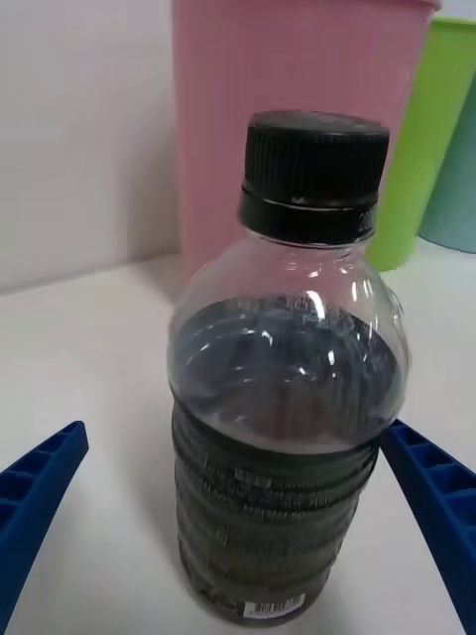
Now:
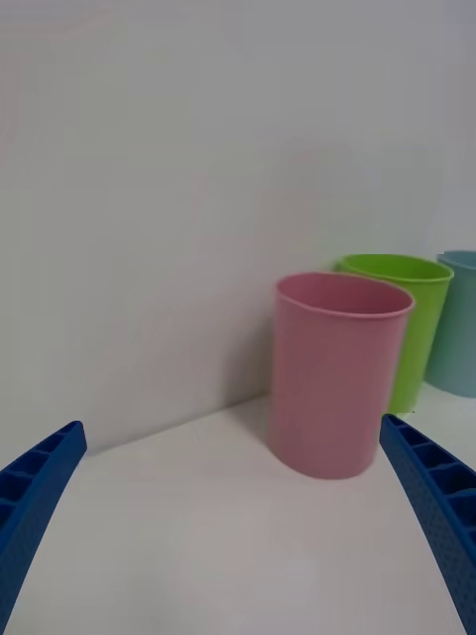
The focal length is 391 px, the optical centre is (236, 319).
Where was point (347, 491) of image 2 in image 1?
hidden
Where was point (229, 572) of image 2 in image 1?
[74, 494]
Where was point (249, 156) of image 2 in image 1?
out of view
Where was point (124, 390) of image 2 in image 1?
out of view
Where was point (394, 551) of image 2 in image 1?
hidden
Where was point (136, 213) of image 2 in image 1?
out of view
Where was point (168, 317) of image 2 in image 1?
out of view
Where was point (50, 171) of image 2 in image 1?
out of view
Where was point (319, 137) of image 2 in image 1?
out of view
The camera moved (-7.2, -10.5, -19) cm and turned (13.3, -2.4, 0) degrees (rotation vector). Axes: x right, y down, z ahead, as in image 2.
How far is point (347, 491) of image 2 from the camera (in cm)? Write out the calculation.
Same point in image 1: hidden, so can't triangulate
Estimated depth ~ 46.9 cm
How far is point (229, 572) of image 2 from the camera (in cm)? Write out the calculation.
Same point in image 1: (74, 494)
Lens distortion: small
Without the rotation = (74, 494) rotated by (-13.3, 2.4, 0) degrees = (71, 613)
Disparity in x = 71 - 229 = -158 px
Pixels from centre = 71 - 236 = -165 px
Depth = (focal length * move right - pixels from centre * move ahead) / disparity = (391 * (-7.2) - (-165) * (-19)) / (-158) = (-2815.2 - 3135) / (-158) = -5950.2 / (-158) = 37.7 cm
